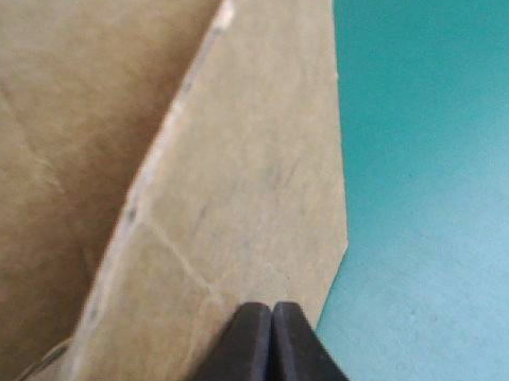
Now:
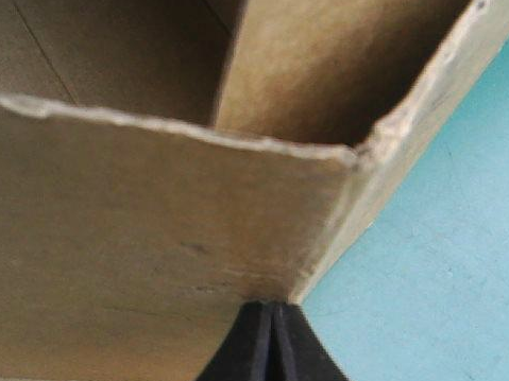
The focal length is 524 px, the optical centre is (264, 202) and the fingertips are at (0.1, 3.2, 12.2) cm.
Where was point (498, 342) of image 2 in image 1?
out of view
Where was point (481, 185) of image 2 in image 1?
[448, 206]
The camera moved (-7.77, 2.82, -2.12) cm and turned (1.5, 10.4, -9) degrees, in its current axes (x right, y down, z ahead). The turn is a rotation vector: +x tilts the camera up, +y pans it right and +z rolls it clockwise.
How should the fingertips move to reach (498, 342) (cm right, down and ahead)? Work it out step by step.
In image 1: out of view, so can't triangulate
Depth by eye ~ 24.7 cm
Right of the camera ~ 10.9 cm
Down from the camera ~ 6.5 cm
From the fingertips = (right, down, depth) - fingertips = (10.9, 6.5, 24.7) - (0.1, 3.2, 12.2) = (10.8, 3.3, 12.5) cm
Between the fingers? no
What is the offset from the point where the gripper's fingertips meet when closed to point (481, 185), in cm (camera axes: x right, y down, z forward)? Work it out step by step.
In image 1: (448, 206)
Lens distortion: small
With the camera's turn undone = (448, 206) rotated by (-1.5, -10.4, 9) degrees = (343, 239)
Disparity in x = 343 - 481 = -138 px
Pixels from centre = 343 - 264 = 79 px
Depth = (focal length * move right - pixels from centre * move ahead) / disparity = (524 * (-7.77) - 79 * (-2.12)) / (-138) = (-4071.48 - (-167.48)) / (-138) = -3904 / (-138) = 28.3 cm
Right of the camera = (x - centre x) * depth / focal length = (481 - 264) * 28.3 / 524 = 11.7 cm
Down from the camera = (y - centre y) * depth / focal length = (185 - 202) * 28.3 / 524 = -0.9 cm
From the fingertips = (right, down, depth) - fingertips = (11.7, -0.9, 28.3) - (0.1, 3.2, 12.2) = (11.6, -4.1, 16.1) cm
Between the fingers? no
